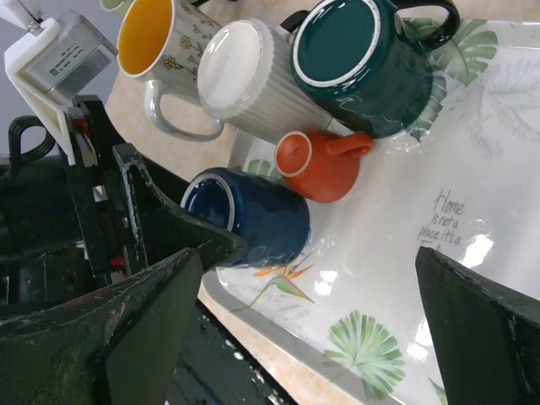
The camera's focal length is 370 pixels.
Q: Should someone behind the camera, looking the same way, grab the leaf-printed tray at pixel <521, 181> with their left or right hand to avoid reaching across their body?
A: Right.
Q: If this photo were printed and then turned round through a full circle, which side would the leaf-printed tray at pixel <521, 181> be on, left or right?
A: Right.
